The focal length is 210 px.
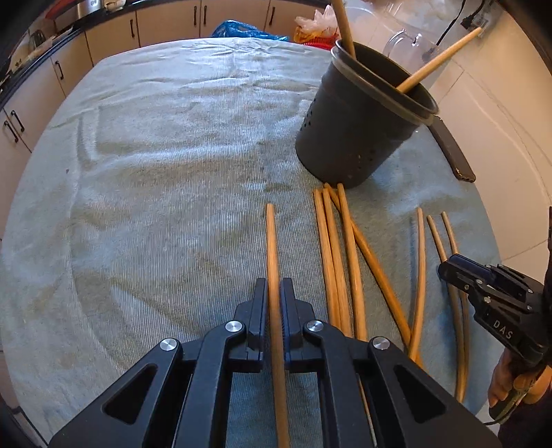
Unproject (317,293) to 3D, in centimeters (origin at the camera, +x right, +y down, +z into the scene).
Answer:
(2.8, 4.2, 13.4)

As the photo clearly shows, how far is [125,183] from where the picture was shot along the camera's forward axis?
0.134 meters

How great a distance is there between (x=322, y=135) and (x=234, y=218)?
8.5 centimetres

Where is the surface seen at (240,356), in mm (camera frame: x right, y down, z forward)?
(-12, 46, 66)

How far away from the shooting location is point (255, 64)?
235 millimetres

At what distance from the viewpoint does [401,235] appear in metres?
0.168

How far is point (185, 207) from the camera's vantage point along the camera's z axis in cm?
13.8

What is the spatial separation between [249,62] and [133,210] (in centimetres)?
25.9

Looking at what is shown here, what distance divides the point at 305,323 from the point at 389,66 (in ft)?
0.622

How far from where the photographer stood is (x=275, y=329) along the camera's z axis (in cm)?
11.5

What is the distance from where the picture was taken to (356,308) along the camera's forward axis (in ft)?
0.424

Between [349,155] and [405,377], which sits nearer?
[405,377]

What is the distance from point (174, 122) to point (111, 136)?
0.222 feet

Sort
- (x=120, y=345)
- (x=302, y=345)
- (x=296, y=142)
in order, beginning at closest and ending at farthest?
(x=302, y=345) → (x=120, y=345) → (x=296, y=142)

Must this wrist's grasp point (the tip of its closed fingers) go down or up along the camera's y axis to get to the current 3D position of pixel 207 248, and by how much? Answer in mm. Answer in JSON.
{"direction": "up", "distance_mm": 23}

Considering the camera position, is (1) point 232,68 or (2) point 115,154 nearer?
(2) point 115,154

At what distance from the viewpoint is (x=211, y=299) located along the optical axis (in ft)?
0.393

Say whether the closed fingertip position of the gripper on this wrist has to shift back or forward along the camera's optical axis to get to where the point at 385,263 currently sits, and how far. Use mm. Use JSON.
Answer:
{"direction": "forward", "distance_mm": 23}

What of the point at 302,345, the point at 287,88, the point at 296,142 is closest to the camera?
the point at 302,345

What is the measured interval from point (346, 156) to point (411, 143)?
186 mm

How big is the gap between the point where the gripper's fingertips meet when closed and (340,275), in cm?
4.6

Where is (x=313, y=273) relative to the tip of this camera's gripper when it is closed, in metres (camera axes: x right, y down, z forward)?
(0.026, -0.005, 0.008)

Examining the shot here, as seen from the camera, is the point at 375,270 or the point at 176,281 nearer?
the point at 176,281

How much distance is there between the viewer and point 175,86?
7.44 inches

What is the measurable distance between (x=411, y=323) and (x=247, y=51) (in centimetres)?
41.6

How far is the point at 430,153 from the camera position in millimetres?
241

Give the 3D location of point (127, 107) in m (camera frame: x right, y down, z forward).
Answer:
(-0.164, -0.137, 0.165)
